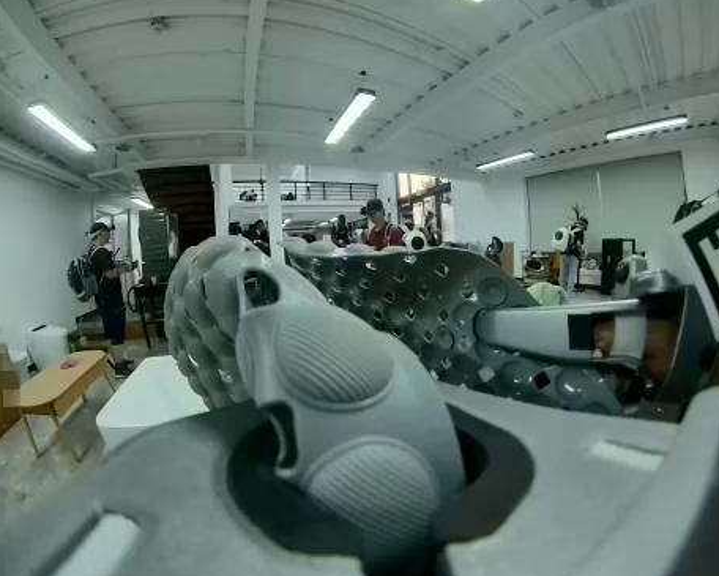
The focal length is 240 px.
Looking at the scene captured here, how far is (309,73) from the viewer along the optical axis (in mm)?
1691

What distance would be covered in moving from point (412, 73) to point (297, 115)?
57.61 inches

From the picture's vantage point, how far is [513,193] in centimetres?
471.8

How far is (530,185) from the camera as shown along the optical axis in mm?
4428

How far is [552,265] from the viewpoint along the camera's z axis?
13.724 feet

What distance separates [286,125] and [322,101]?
71.5 centimetres

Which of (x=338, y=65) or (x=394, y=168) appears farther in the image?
(x=394, y=168)

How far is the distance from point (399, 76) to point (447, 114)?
3.419ft

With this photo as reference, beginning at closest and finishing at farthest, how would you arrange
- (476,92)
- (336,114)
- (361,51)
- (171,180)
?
1. (361,51)
2. (476,92)
3. (336,114)
4. (171,180)

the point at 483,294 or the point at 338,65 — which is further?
the point at 338,65

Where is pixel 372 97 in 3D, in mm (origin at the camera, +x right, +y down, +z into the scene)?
(104, -1703, 1745)

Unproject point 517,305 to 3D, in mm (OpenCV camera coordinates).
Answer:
(108, 14, 145)

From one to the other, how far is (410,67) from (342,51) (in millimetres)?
659

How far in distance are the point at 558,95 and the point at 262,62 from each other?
3.22 metres

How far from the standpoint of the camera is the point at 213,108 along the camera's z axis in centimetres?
197.7

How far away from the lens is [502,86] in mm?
1780

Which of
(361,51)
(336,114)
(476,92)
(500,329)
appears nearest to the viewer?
(500,329)

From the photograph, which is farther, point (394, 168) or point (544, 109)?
point (394, 168)

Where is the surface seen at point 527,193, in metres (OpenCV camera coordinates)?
(3.909, -2.143, 4.540)

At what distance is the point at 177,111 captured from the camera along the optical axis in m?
1.85

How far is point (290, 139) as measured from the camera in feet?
10.11

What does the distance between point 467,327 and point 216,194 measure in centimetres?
422.0

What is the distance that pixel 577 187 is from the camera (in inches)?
139.26
